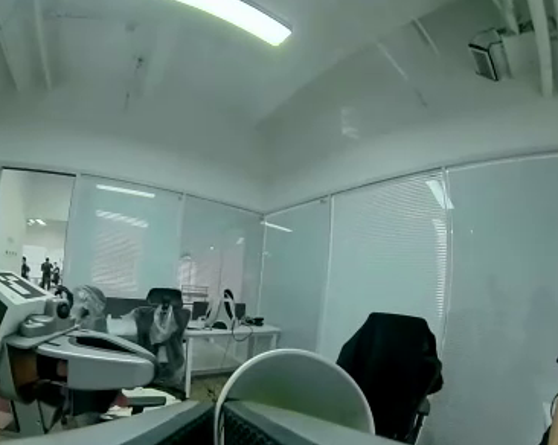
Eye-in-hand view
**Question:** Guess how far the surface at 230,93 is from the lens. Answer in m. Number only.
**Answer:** 2.93

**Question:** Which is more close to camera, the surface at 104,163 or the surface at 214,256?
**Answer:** surface at 104,163

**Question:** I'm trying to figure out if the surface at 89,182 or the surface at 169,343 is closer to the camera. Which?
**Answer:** surface at 169,343

